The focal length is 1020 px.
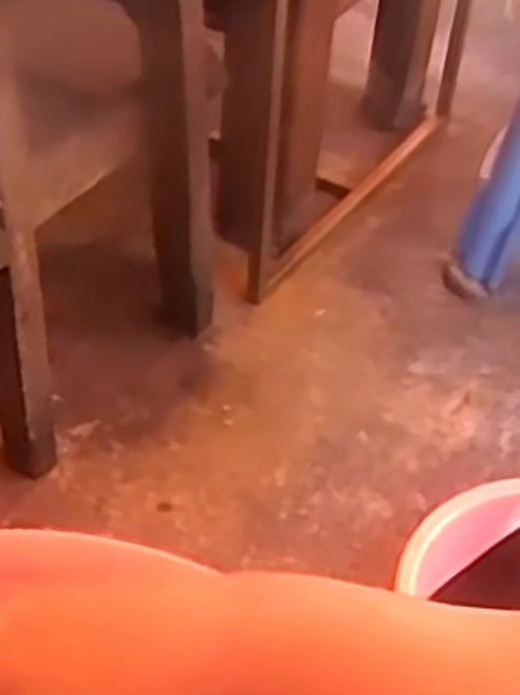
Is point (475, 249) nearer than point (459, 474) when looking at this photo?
No

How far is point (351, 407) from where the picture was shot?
47.35 inches

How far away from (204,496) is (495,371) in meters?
0.42

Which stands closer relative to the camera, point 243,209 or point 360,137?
point 243,209

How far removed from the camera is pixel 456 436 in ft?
3.91

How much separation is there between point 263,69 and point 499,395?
499 millimetres

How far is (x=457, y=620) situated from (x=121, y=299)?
3.303 feet

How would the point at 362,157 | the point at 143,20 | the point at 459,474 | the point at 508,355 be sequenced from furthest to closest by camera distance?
the point at 362,157 → the point at 508,355 → the point at 459,474 → the point at 143,20

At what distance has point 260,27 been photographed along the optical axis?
4.154 feet

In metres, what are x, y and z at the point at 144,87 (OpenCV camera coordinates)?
(-0.124, -0.277, 1.123)

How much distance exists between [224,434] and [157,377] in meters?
0.12

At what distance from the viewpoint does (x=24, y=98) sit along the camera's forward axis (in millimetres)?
1072

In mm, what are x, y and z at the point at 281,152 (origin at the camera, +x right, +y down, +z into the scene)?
(28, -266, 1439)

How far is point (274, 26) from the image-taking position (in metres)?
1.27

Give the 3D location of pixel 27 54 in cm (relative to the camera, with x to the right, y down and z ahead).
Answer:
(-23.1, -28.8, 103.5)

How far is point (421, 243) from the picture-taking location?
149.7 cm

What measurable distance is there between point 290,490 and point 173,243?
36.2 cm

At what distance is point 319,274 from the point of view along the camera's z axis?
1400 mm

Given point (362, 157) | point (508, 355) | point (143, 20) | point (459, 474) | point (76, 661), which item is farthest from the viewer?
point (362, 157)

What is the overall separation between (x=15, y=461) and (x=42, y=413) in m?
0.07

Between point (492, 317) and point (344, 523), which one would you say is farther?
point (492, 317)

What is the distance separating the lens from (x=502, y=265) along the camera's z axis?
1.33m

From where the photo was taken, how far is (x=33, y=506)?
1.07m
